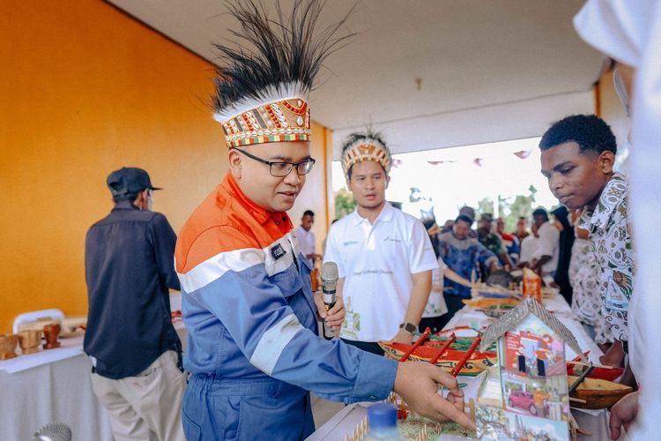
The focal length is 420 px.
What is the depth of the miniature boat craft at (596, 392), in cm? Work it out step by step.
Edges: (567, 383), (632, 390)
Physical size ~ 20.3 cm
Size in pixels = sqrt((632 - 567)**2 + (390 - 383)**2) = 65 px
Distance = focal length * physical size / size in pixels = 420 * 20.3 / 65 = 131.2 cm
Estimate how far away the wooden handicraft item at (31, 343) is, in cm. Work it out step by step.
Edges: (29, 329), (29, 354)
Physical size ~ 15.9 cm
Size in pixels = 354 - 329 = 25 px
Distance = focal length * physical size / size in pixels = 420 * 15.9 / 25 = 267.1 cm
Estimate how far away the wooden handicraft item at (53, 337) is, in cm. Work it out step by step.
Edges: (52, 323), (52, 348)
Physical size ~ 17.4 cm
Size in pixels = 348 - 323 = 25 px
Distance = focal length * physical size / size in pixels = 420 * 17.4 / 25 = 292.3 cm
